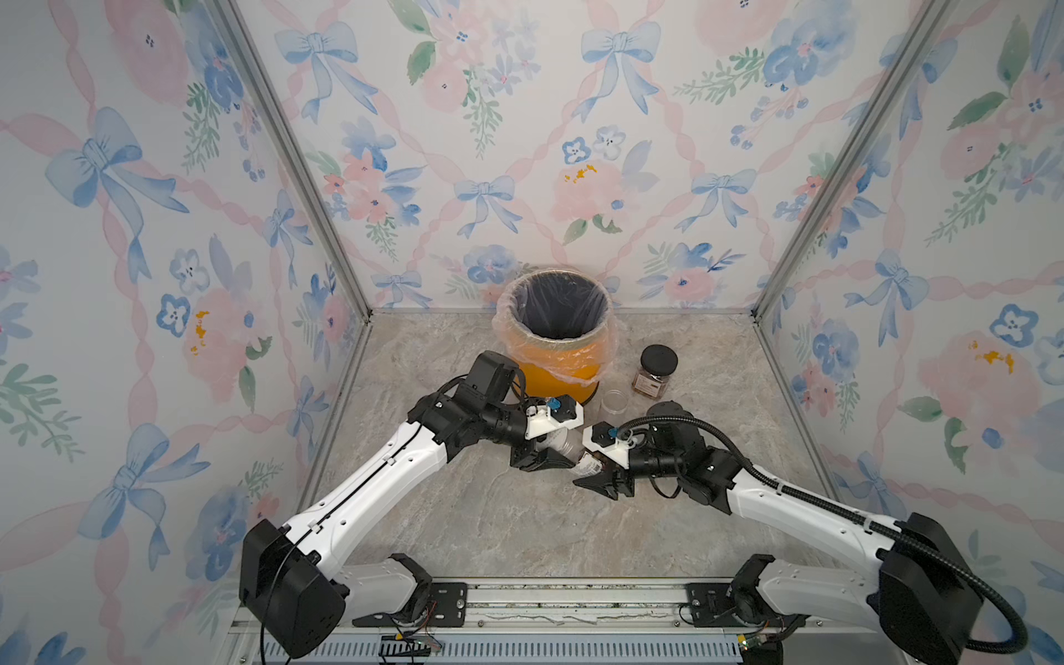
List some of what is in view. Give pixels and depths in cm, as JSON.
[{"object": "labelled flower tea jar", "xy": [659, 359], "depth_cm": 99.2}, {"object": "aluminium base rail", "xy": [663, 620], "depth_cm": 74.7}, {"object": "clear plastic bin liner", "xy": [542, 318], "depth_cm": 102.9}]
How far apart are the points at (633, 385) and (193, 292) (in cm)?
89.1
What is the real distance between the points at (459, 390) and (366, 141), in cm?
64.3
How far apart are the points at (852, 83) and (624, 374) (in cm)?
75.6
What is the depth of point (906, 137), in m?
0.782
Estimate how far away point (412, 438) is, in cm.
50.7
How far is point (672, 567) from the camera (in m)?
0.803
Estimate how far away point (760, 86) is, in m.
0.813
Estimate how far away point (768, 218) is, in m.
1.038
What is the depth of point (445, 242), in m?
1.096
